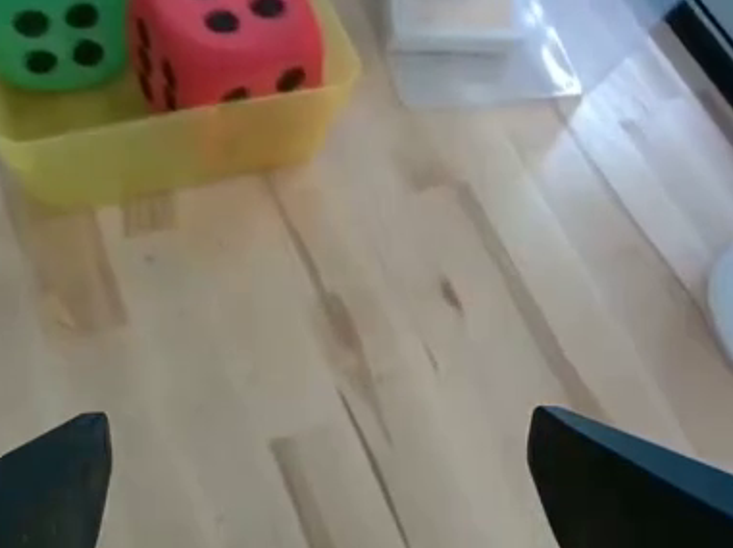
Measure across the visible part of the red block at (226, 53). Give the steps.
Actual span ~ 10.2 cm
Edges: (131, 53), (322, 53)
Apparent span = 322 - 131 = 191 px
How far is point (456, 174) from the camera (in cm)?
38.8
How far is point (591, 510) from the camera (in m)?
0.090
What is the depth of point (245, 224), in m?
0.352
